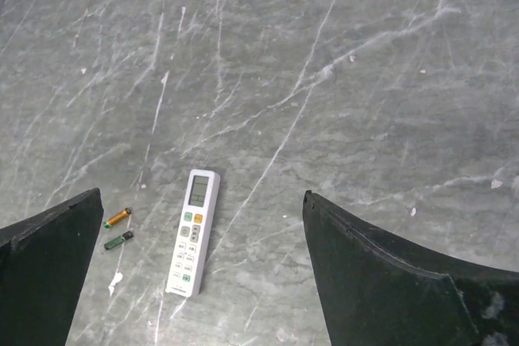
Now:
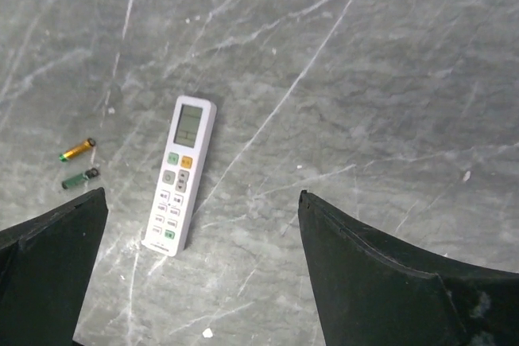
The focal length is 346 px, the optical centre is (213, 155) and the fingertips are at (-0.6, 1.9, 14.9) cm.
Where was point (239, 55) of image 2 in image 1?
[235, 137]
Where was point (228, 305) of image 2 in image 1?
[236, 340]
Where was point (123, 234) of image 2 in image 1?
[151, 284]
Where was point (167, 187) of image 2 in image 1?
[184, 239]
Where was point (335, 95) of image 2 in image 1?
[306, 160]
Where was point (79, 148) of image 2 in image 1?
[119, 216]
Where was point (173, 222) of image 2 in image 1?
[189, 267]
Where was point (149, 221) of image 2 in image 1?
[170, 268]
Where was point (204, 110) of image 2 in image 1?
[210, 178]
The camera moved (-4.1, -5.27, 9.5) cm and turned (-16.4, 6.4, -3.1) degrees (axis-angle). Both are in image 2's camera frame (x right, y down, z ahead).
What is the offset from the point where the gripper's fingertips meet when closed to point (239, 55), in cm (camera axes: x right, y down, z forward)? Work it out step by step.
Match in image 1: (235, 137)
Lens distortion: small
Without the rotation = (235, 137) rotated by (16.4, -6.4, 3.1) degrees = (200, 34)
Disparity in x = 200 - 239 = -39 px
Pixels from centre = 200 - 213 = -13 px
Depth = (focal length * move right - pixels from centre * move ahead) / disparity = (346 * (-4.1) - (-13) * 9.5) / (-39) = (-1418.6 - (-123.5)) / (-39) = -1295.1 / (-39) = 33.2 cm
Right of the camera = (x - centre x) * depth / focal length = (239 - 213) * 33.2 / 346 = 2.5 cm
Down from the camera = (y - centre y) * depth / focal length = (55 - 155) * 33.2 / 346 = -9.6 cm
Offset = (right, down, depth) - fingertips = (2.5, -9.6, 33.2) - (-0.6, 1.9, 14.9) = (3.1, -11.5, 18.3) cm
If I closed now, would that point be between the fingertips? no
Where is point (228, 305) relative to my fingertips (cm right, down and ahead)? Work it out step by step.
Match in image 1: (236, 340)
Lens distortion: small
Without the rotation = (236, 340) rotated by (16.4, -6.4, 3.1) degrees = (190, 227)
Disparity in y = 227 - 305 = -78 px
Pixels from centre = 227 - 155 = 72 px
Depth = (focal length * move down - pixels from centre * move ahead) / disparity = (346 * (-5.27) - 72 * 9.5) / (-78) = (-1823.42 - 684) / (-78) = -2507.42 / (-78) = 32.1 cm
Right of the camera = (x - centre x) * depth / focal length = (228 - 213) * 32.1 / 346 = 1.4 cm
Down from the camera = (y - centre y) * depth / focal length = (305 - 155) * 32.1 / 346 = 13.9 cm
Offset = (right, down, depth) - fingertips = (1.4, 13.9, 32.1) - (-0.6, 1.9, 14.9) = (2.0, 12.0, 17.2) cm
If I closed now, would that point be between the fingertips? no
